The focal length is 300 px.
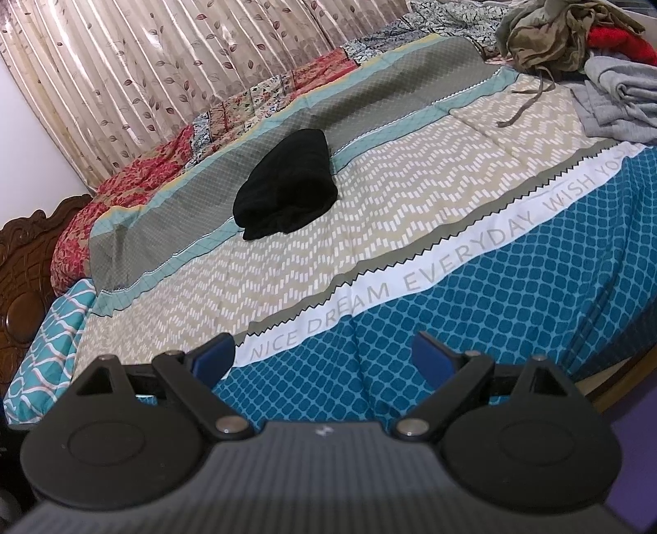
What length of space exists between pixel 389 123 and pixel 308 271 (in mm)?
340

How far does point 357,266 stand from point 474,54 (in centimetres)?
60.6

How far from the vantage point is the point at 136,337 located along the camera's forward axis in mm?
478

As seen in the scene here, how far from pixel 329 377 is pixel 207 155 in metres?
0.845

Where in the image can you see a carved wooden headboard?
(25, 267)

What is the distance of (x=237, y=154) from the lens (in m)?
0.683

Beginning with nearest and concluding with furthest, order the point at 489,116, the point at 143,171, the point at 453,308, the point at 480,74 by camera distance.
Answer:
the point at 453,308, the point at 489,116, the point at 480,74, the point at 143,171

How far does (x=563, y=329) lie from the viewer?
140mm

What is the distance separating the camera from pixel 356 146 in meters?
0.504

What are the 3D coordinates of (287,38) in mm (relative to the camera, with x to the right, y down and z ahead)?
(-148, -939, 1019)

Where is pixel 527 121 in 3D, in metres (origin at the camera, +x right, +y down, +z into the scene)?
(0.257, -0.180, 0.291)

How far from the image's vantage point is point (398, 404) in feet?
0.582

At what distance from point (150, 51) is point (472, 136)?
1359 millimetres

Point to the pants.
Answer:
(288,191)

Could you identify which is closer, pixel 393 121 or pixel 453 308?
pixel 453 308

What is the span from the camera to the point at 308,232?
41.0 cm

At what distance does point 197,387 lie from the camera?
70mm

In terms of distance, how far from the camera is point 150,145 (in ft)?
3.989

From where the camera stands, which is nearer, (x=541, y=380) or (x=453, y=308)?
(x=541, y=380)
